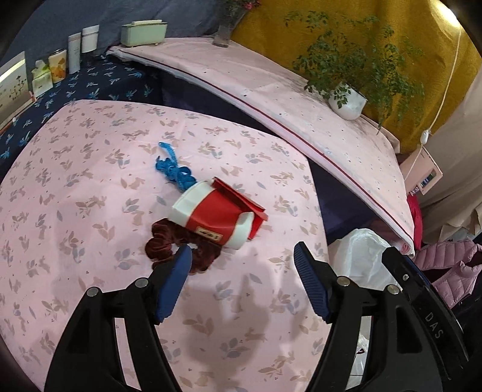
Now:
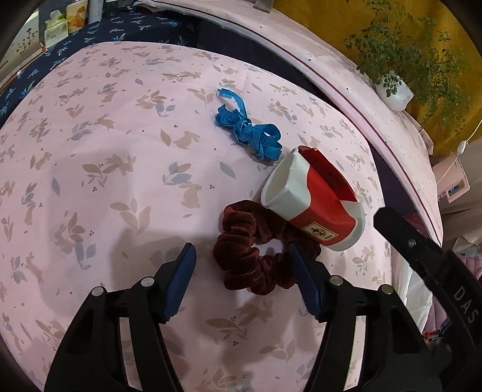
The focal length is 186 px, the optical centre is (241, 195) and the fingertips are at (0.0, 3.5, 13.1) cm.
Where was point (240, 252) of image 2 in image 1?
[155, 247]
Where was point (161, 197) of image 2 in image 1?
[121, 220]
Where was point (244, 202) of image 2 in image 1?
[164, 219]
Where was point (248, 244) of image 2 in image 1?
[163, 242]
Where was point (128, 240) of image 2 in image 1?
[102, 245]
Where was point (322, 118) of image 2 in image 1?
[251, 147]
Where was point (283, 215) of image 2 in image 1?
[180, 224]
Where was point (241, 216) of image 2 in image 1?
[159, 226]
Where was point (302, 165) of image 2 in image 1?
[201, 191]
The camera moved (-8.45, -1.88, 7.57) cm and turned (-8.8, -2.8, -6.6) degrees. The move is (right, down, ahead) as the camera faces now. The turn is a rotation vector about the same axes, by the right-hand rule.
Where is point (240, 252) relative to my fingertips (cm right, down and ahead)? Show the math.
Same point in image 1: (155, 247)
Lens distortion: too large to triangulate
Estimated depth ≈ 11.3 cm
Right of the camera = (x - centre x) × depth / focal length = (240 - 241) × 11.3 / 186 = -0.1 cm
Down from the camera = (y - centre y) × depth / focal length = (252 - 195) × 11.3 / 186 = 3.5 cm
From the fingertips = (right, down, depth) - fingertips = (-0.1, 3.5, 11.3) - (0.0, 3.5, 13.1) = (-0.1, 0.0, -1.8) cm
Is that point where the fingertips would close? yes
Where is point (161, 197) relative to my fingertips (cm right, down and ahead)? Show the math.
Same point in image 1: (121, 220)
Lens distortion: too large to triangulate
Estimated depth ≈ 13.5 cm
Right of the camera ≈ -6.2 cm
Down from the camera ≈ 0.2 cm
From the fingertips = (right, down, depth) - fingertips = (-6.2, 0.2, 13.5) - (0.0, 3.5, 13.1) = (-6.2, -3.3, 0.4) cm
Is that point where the fingertips would close? no
